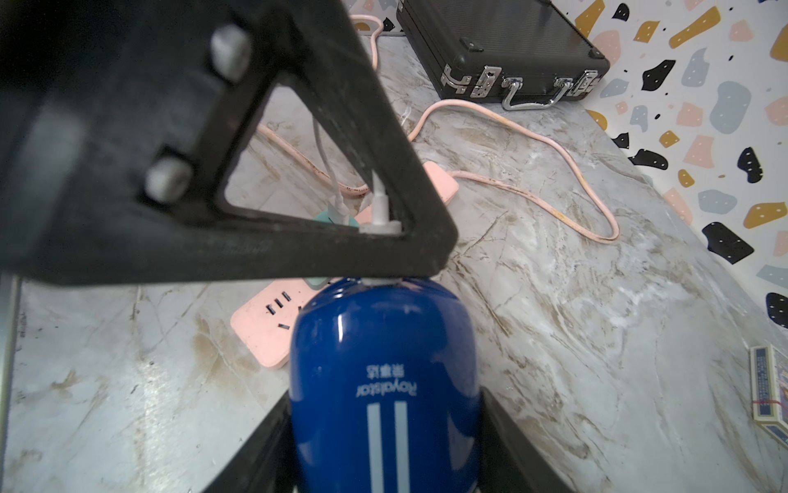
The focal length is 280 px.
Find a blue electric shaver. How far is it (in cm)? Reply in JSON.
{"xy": [382, 341], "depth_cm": 7.1}
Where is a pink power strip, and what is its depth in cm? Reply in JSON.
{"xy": [265, 329], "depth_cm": 18.0}
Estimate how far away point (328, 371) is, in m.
0.072
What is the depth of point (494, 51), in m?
0.358
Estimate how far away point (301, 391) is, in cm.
7.6
